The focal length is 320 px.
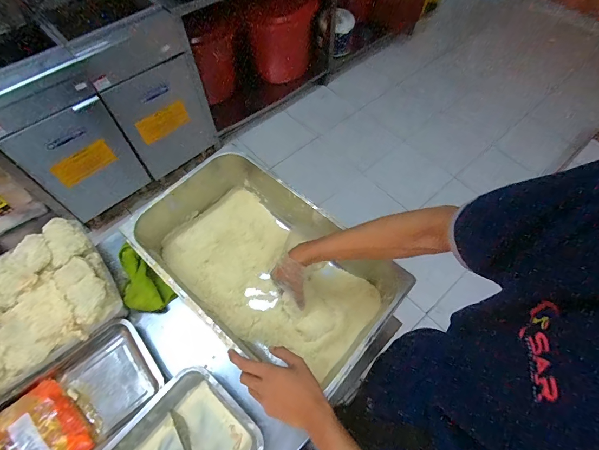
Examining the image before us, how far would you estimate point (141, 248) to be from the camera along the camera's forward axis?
65.1 centimetres

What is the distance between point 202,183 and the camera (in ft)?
2.705

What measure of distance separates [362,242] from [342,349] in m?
0.286

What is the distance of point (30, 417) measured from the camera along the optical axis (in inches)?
23.20

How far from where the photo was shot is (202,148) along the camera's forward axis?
182.0 centimetres

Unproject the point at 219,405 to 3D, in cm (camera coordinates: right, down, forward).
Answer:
(-15.7, 35.5, 63.6)

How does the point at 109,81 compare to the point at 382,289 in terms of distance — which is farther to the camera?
the point at 109,81

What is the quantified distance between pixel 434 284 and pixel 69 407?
2.491ft

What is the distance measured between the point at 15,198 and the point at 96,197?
0.332 m

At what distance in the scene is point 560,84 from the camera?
0.373 meters

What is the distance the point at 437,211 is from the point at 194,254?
21.31 inches

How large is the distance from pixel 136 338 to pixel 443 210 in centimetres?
63.0

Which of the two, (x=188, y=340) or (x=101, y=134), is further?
(x=101, y=134)

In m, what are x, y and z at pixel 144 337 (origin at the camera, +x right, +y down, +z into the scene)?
(-0.343, 0.249, 0.717)

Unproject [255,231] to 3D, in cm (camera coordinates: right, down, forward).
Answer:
(-11.1, 1.7, 81.5)

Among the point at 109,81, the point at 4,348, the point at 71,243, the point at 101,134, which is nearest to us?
the point at 4,348

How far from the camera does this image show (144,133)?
1610 millimetres

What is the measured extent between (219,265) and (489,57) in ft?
2.070

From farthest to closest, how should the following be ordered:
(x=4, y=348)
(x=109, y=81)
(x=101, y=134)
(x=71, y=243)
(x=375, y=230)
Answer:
1. (x=101, y=134)
2. (x=109, y=81)
3. (x=71, y=243)
4. (x=4, y=348)
5. (x=375, y=230)

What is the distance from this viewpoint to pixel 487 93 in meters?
0.434

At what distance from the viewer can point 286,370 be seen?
0.520 metres

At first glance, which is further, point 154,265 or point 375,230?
point 154,265

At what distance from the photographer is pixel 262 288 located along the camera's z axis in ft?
2.485
